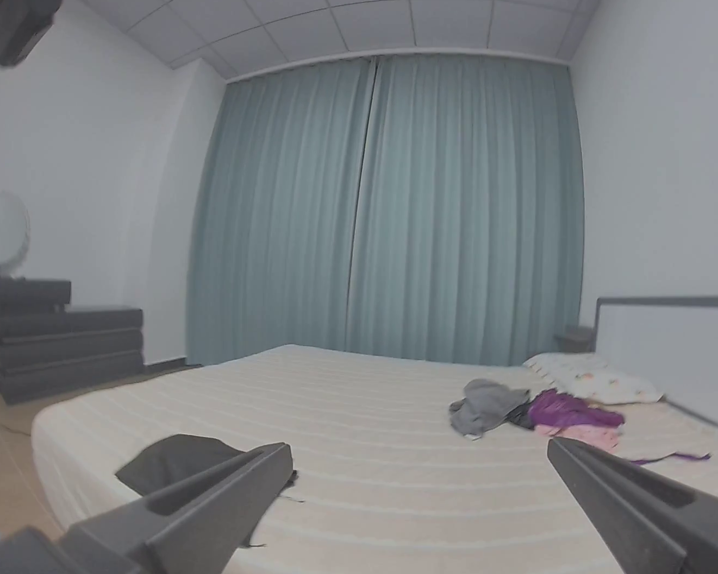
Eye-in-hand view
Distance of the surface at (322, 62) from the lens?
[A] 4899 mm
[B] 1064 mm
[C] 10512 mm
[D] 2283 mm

[D] 2283 mm

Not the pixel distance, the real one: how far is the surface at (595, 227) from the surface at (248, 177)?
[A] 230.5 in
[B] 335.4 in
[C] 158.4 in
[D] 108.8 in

[D] 108.8 in

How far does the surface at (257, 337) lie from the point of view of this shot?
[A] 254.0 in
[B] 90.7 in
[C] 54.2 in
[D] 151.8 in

[B] 90.7 in

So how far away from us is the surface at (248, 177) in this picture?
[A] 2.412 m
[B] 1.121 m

[A] 2.412 m

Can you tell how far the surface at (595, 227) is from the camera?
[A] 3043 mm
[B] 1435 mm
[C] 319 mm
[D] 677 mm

[B] 1435 mm

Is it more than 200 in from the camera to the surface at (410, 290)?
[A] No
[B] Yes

[A] No

